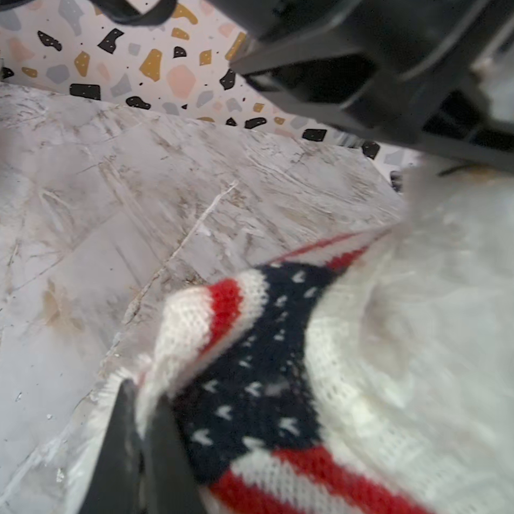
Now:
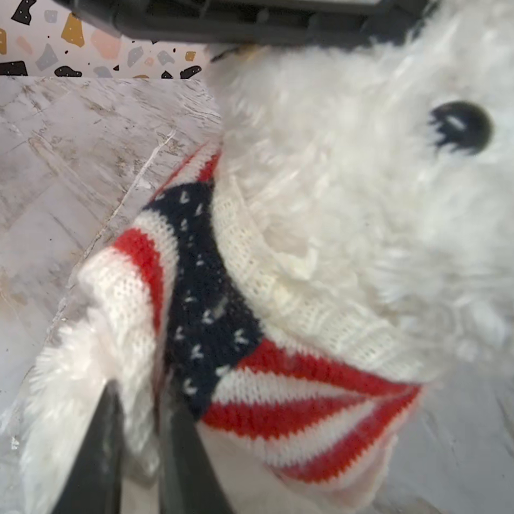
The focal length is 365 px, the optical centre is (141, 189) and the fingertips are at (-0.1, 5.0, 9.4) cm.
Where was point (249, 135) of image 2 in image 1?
[445, 243]
